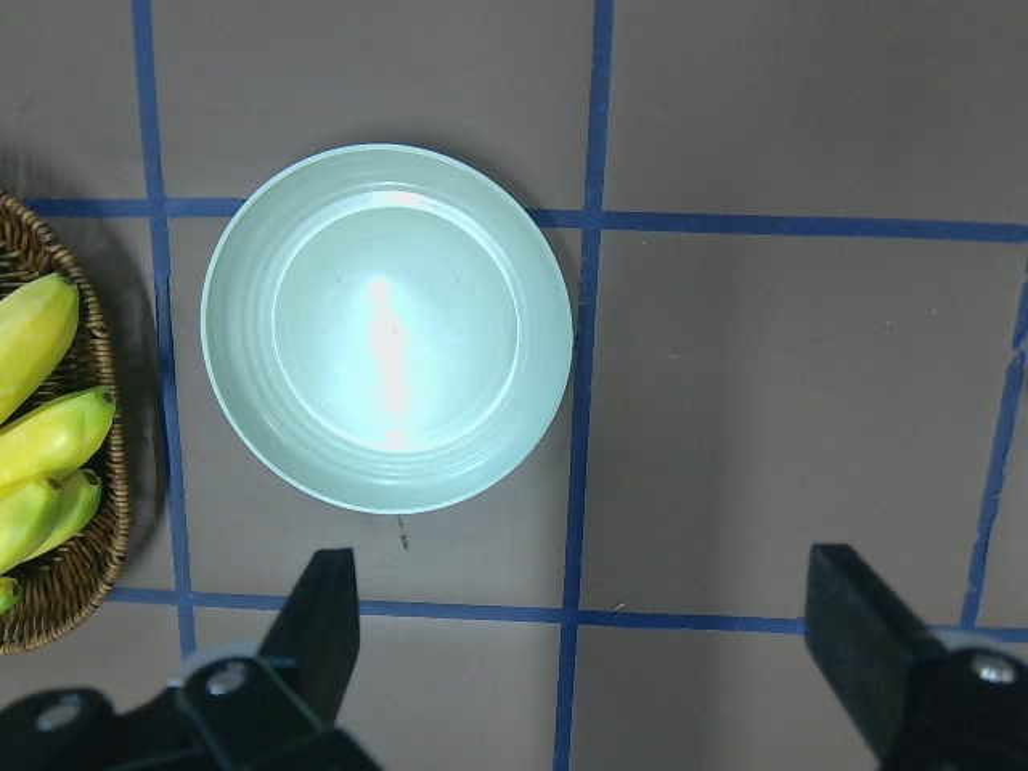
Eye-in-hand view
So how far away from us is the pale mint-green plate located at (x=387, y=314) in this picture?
It's 0.414 metres away.
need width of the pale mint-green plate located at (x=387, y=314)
0.196 metres, roughly.
